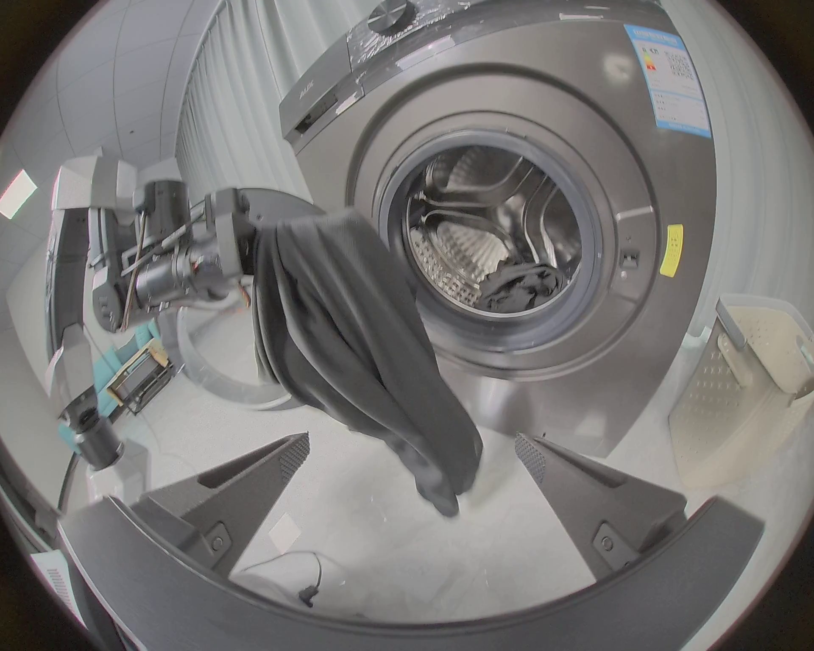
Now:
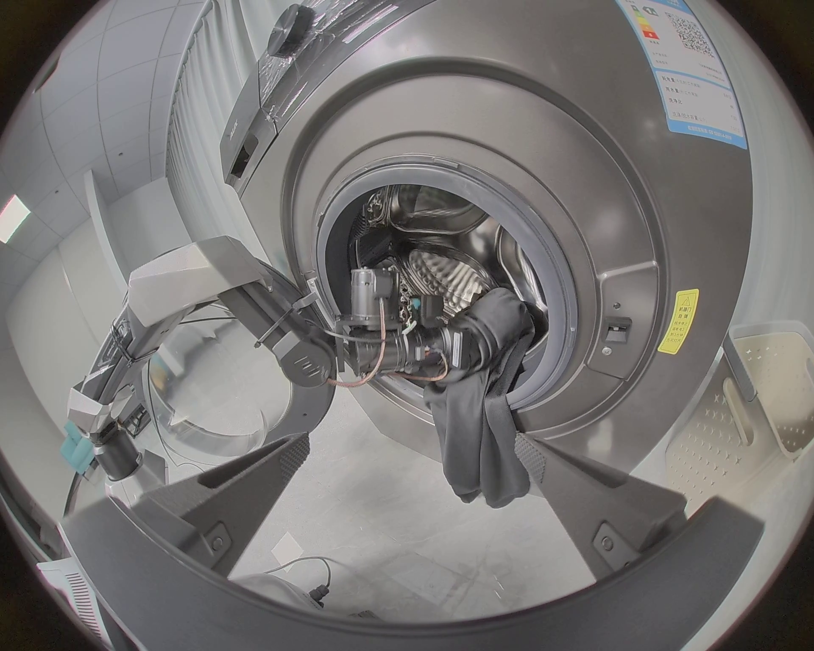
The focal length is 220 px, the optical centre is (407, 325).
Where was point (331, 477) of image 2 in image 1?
[351, 442]
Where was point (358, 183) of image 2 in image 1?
[439, 141]
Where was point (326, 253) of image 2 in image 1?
[391, 202]
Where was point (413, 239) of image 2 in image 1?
[444, 212]
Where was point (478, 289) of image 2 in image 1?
[503, 256]
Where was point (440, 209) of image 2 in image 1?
[472, 185]
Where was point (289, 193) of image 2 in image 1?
[361, 147]
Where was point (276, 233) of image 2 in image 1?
[335, 186]
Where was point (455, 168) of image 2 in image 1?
[518, 136]
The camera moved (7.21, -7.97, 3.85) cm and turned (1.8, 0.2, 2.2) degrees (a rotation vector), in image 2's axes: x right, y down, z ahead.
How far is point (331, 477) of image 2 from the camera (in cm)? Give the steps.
In image 1: (351, 442)
Lens distortion: too large to triangulate
Depth ≈ 57.0 cm
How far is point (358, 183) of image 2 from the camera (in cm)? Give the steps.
In image 1: (439, 141)
Lens distortion: too large to triangulate
Depth ≈ 17.5 cm
